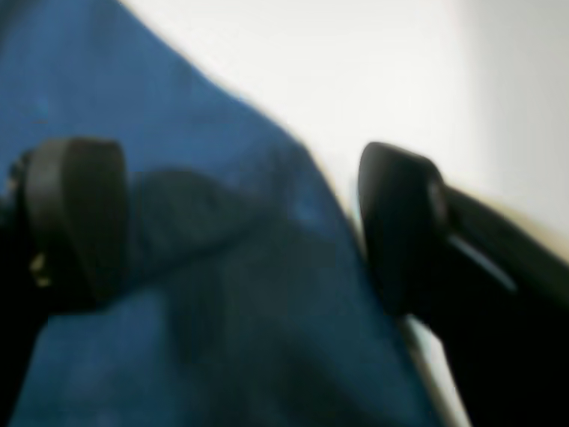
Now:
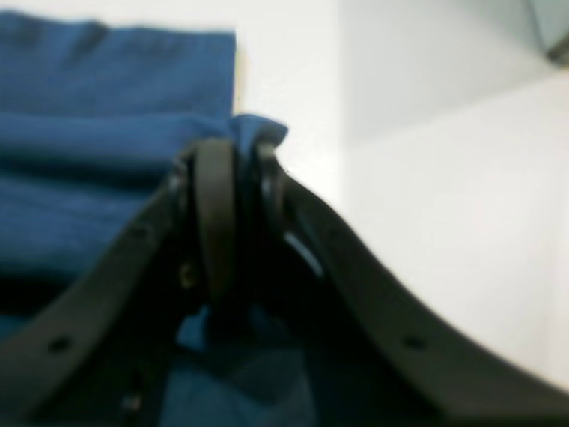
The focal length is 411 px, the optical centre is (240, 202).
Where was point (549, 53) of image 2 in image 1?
out of view
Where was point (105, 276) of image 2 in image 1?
on the gripper
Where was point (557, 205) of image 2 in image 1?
out of view
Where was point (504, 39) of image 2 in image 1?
out of view
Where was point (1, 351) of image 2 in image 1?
on the gripper
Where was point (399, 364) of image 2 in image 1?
on the gripper
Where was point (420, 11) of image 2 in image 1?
out of view
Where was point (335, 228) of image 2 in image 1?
on the gripper
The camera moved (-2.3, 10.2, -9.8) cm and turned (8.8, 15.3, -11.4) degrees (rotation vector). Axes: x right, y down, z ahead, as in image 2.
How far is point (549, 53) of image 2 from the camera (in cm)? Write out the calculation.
In image 1: out of view, so can't triangulate
Estimated depth ~ 25.0 cm
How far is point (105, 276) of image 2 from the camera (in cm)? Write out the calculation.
In image 1: it moves with the camera, so can't triangulate
Estimated depth ~ 7.2 cm
